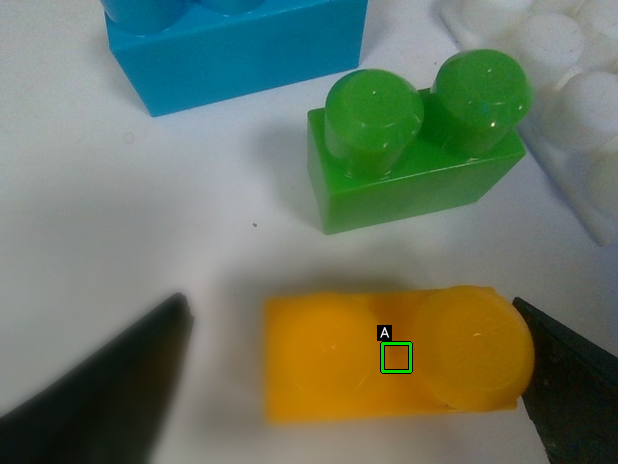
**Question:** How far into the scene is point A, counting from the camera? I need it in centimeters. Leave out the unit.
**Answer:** 8.9

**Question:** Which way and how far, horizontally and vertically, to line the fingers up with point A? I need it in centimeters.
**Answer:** 1.0 right and 0.2 down

